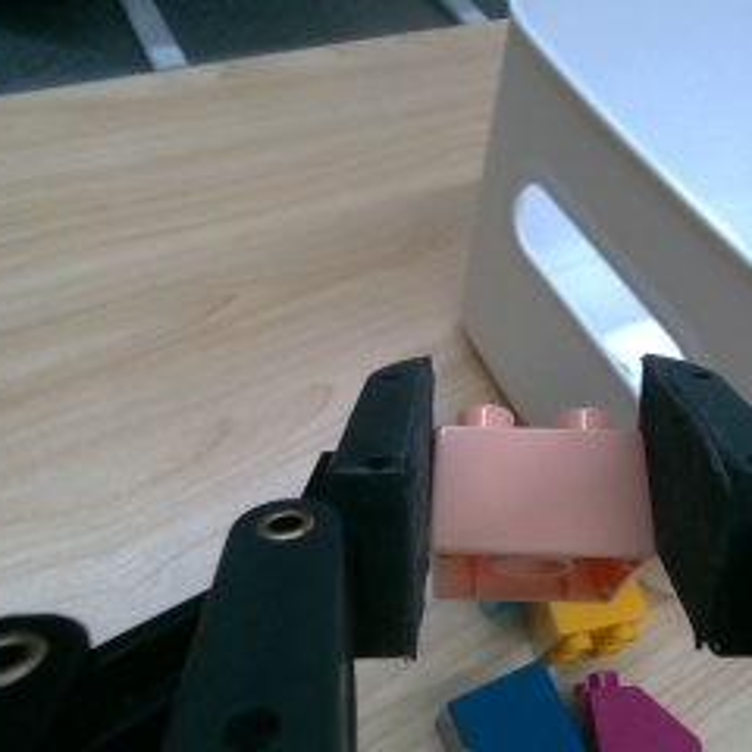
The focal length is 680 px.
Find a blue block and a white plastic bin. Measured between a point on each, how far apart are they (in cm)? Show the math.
Blue block: at (509, 715), depth ~ 19.2 cm
White plastic bin: at (750, 167), depth ~ 35.8 cm
Difference across the image ~ 24.8 cm
Depth difference = 35.8 - 19.2 = 16.6 cm
Straight-line distance = sqrt(difference across the image**2 + depth difference**2) = sqrt(24.8**2 + 16.6**2) = 29.8 cm
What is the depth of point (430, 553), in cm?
9.6
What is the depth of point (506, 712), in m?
0.192
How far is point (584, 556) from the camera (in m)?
0.096
